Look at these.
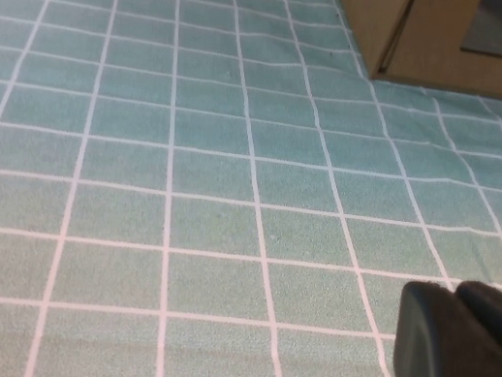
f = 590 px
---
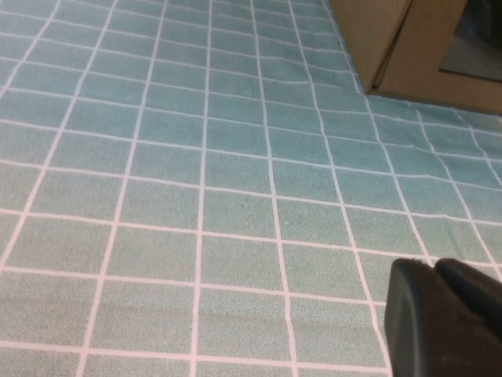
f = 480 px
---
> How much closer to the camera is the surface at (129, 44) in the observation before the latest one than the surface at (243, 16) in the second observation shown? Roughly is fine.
4 inches.
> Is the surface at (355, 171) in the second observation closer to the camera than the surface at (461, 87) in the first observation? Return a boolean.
True
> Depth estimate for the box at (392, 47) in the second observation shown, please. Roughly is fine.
16 inches.
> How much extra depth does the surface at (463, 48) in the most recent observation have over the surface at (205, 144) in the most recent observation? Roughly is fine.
3 inches.
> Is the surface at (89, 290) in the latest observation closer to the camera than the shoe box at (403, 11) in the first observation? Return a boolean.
True
